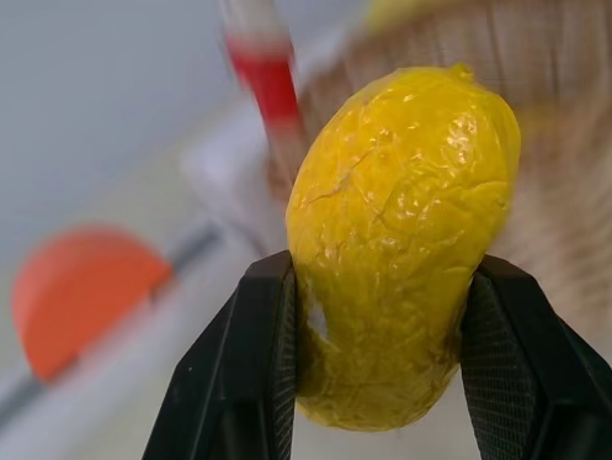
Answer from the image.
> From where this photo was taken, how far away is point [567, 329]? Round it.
7 centimetres
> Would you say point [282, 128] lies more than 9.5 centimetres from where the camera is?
Yes
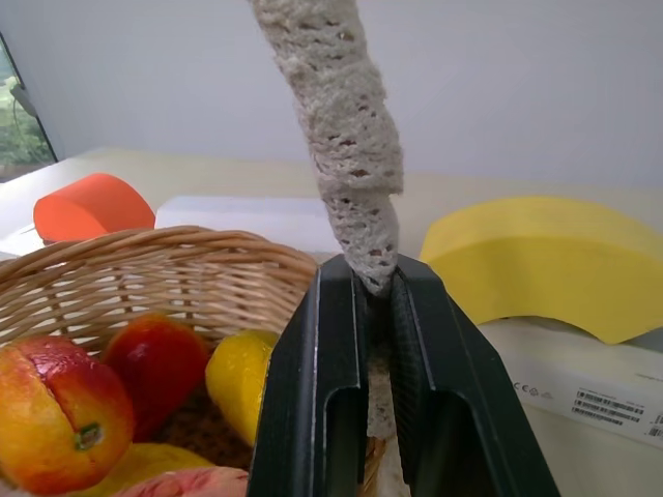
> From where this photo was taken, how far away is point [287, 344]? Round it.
7 centimetres
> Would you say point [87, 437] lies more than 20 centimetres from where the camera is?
No
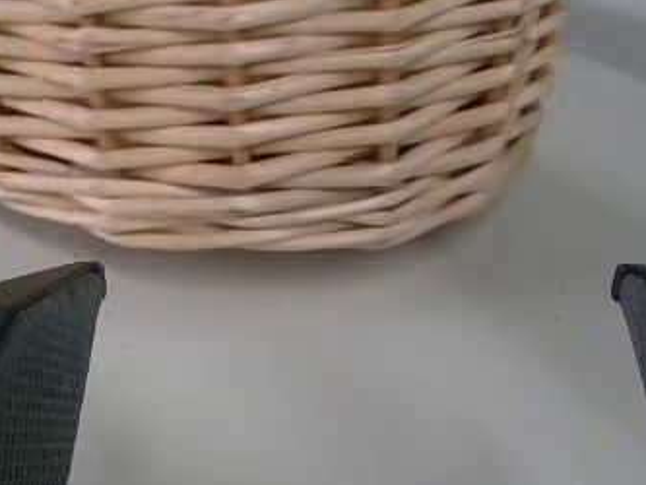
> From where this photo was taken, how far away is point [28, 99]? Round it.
18 centimetres
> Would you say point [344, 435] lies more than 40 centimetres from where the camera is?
No
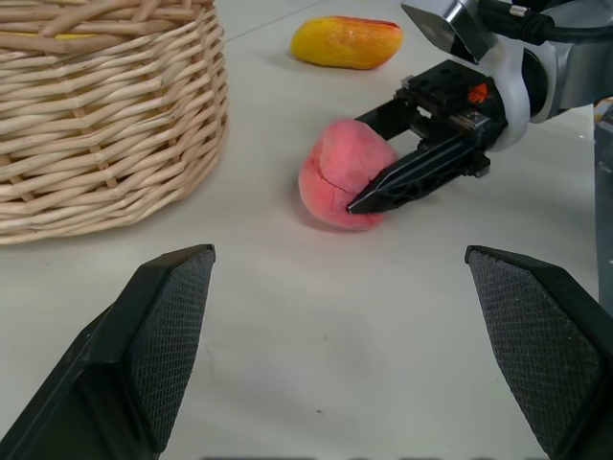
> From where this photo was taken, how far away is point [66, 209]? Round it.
18 centimetres
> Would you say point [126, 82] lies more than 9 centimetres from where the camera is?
Yes
